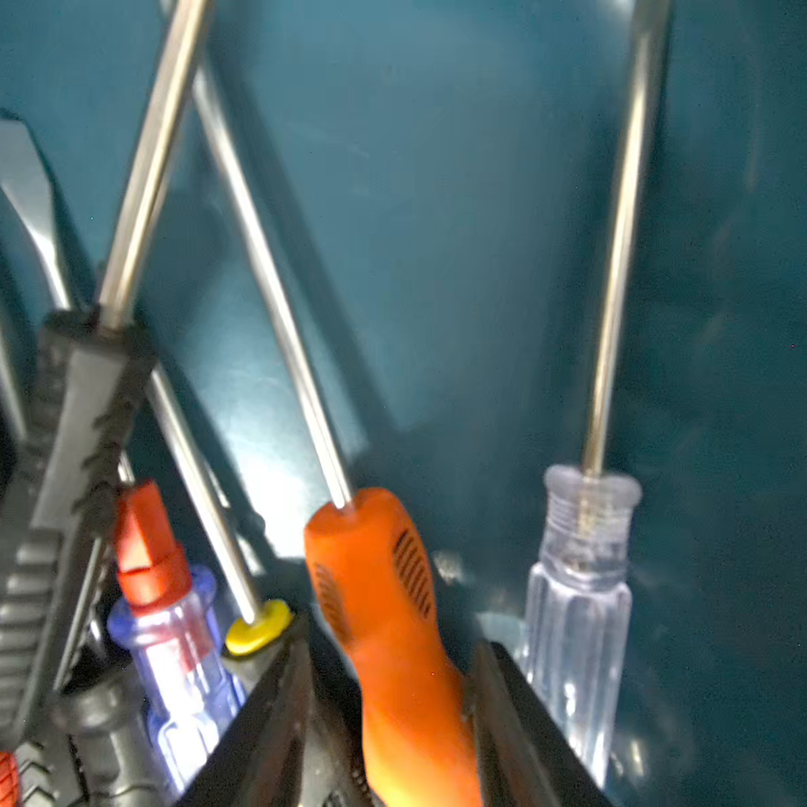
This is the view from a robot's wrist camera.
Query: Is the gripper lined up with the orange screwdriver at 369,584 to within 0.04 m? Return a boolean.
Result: true
